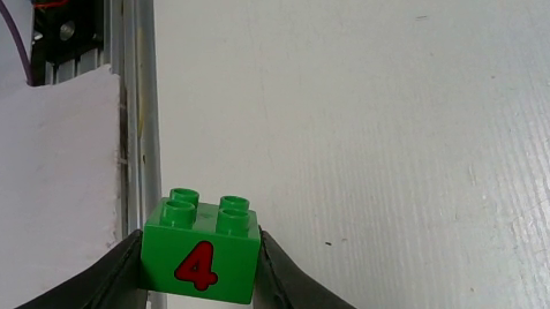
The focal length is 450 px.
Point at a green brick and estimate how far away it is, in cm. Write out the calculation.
Location: (198, 248)
Opposite edges: (143, 236), (257, 252)
Apparent size = √((257 - 143)² + (252 - 236)²) = 115 px
Real size ≈ 3.1 cm
Depth = focal length · real size / apparent size = 450 · 3.1 / 115 = 12.1 cm
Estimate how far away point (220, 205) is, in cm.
14.2
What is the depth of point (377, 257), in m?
0.263
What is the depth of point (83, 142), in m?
0.405
